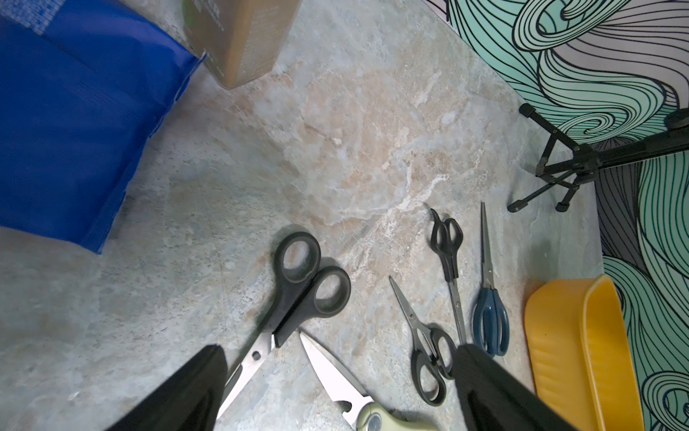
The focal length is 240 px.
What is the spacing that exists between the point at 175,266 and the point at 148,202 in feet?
0.119

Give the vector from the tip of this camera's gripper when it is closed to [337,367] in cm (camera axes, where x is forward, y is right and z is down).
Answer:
(8.2, -0.2, 5.1)

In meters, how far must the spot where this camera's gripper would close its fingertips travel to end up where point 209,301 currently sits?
0.090

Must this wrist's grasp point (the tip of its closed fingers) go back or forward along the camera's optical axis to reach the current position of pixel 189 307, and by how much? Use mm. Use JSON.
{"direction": "forward", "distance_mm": 41}

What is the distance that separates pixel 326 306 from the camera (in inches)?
7.02

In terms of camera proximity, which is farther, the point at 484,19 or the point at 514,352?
the point at 484,19

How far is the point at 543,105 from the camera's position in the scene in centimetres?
48.9

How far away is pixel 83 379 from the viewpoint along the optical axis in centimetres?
11.2

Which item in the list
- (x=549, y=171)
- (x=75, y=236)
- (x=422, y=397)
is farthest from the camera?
(x=549, y=171)

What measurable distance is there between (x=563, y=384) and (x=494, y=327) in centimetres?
11.7

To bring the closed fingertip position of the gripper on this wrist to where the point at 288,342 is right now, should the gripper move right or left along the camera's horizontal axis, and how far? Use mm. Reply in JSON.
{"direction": "left", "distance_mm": 35}

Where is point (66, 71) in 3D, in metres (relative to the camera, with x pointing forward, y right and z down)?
(0.103, -0.116, -0.059)

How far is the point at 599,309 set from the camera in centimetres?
37.0

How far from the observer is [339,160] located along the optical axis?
202 millimetres

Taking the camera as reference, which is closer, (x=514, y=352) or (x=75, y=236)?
(x=75, y=236)

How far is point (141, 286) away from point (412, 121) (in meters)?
0.259

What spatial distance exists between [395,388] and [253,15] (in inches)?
10.06

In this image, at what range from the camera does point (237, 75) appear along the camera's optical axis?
0.483ft

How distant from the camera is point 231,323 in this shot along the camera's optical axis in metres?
0.147

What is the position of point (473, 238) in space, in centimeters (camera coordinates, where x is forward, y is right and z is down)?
(29.1, 16.1, 2.1)

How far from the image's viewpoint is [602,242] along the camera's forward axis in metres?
0.601

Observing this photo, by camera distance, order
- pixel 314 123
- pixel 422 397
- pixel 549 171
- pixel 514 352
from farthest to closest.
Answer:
1. pixel 549 171
2. pixel 514 352
3. pixel 422 397
4. pixel 314 123

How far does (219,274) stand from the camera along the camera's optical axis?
0.480ft

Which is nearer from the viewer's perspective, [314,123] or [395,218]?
[314,123]

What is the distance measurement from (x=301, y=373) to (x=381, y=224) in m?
0.125

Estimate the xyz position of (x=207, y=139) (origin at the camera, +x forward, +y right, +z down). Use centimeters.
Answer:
(15.1, -8.3, -4.7)

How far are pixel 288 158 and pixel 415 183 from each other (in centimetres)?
13.6
